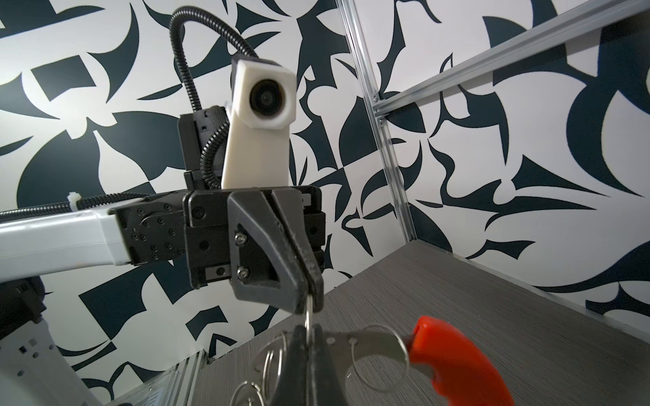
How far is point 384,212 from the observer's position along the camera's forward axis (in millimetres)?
770

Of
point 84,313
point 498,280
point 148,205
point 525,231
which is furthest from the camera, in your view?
point 84,313

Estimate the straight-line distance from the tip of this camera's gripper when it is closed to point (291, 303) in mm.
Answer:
14

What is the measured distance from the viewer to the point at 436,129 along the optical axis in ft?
1.767

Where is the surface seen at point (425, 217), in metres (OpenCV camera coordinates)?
(0.355, 0.034, 0.700)

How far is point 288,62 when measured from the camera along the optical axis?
2.016 ft

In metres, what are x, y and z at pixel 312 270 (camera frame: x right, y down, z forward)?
(0.001, 0.027, 0.100)

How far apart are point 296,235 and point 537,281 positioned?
586 mm

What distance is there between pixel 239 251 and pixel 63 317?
73.4 cm

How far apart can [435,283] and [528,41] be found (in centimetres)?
44.8

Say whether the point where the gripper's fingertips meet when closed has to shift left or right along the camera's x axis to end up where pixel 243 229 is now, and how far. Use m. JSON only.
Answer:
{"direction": "left", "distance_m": 0.039}

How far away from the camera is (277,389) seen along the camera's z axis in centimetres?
6.2

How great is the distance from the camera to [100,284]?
0.566 meters

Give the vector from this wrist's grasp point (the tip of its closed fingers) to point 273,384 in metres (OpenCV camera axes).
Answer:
(-0.046, 0.164, 0.197)

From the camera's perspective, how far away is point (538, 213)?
1.341 feet

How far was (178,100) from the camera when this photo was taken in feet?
1.823

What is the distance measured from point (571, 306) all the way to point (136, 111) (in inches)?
37.70

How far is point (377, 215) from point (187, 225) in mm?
693

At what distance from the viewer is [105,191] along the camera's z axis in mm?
541

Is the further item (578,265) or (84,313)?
(84,313)

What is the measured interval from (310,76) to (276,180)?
562 millimetres

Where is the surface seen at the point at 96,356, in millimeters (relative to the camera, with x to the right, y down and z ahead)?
(-553, 365, 586)

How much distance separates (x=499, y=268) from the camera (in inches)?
20.57

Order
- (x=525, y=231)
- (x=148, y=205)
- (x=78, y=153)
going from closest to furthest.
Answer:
1. (x=148, y=205)
2. (x=525, y=231)
3. (x=78, y=153)

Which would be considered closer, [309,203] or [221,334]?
[309,203]

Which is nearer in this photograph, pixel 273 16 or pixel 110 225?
pixel 110 225

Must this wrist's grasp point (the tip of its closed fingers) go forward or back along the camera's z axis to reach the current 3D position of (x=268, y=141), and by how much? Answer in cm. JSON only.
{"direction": "forward", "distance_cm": 5.9}
